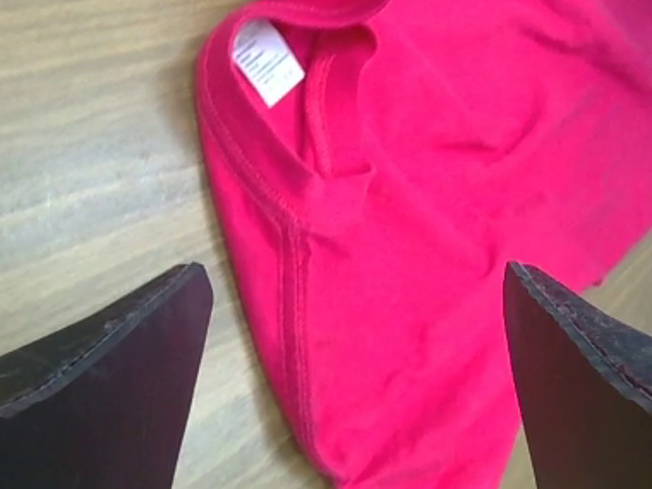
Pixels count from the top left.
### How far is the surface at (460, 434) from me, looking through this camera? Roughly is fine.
32 centimeters.

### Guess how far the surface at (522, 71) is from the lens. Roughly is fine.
42 centimeters.

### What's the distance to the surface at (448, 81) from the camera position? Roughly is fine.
37 centimeters.

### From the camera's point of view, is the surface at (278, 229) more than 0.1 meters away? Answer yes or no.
Yes.

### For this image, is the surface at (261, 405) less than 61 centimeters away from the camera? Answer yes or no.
Yes.

